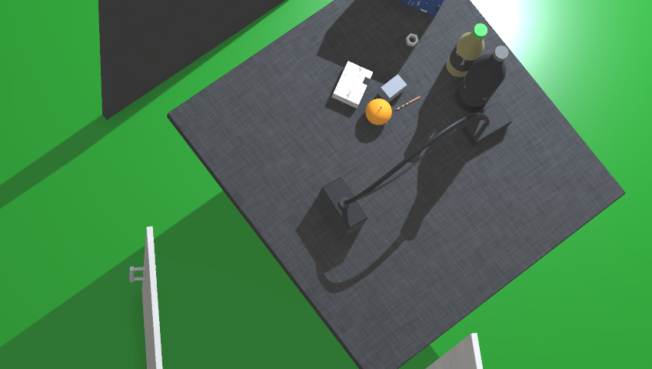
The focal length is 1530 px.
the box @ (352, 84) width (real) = 0.06 metres
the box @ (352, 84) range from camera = 3.52 metres
